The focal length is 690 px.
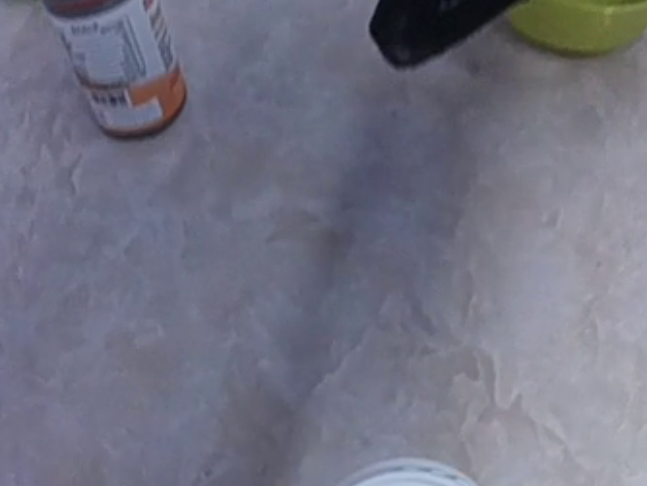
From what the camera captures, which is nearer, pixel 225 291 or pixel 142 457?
pixel 142 457

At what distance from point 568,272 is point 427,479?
0.710ft

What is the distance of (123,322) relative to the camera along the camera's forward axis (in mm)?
294

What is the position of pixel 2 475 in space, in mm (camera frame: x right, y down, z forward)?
(-137, 99, 259)

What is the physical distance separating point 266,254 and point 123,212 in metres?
0.08

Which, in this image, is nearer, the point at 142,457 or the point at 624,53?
the point at 142,457

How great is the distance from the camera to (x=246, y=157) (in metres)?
0.34

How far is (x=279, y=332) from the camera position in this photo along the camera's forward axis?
284mm

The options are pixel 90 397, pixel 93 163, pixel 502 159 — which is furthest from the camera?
pixel 93 163

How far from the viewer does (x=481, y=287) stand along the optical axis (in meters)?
0.28

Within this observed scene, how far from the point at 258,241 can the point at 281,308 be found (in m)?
0.04

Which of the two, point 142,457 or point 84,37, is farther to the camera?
point 84,37

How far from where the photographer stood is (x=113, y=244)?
31.8cm

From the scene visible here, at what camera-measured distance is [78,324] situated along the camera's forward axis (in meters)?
0.29

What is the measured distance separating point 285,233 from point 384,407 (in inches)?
3.67

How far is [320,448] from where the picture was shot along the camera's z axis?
0.26m

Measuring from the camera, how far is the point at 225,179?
33.1cm

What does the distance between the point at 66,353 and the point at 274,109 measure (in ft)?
0.53

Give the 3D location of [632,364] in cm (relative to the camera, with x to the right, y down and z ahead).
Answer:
(12.5, 5.1, 25.7)

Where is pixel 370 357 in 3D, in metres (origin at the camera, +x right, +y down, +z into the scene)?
(0.019, 0.046, 0.273)

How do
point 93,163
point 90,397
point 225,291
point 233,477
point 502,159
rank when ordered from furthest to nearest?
point 93,163
point 502,159
point 225,291
point 90,397
point 233,477

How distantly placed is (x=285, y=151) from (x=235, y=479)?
0.528 feet

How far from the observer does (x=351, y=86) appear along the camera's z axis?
1.172 ft
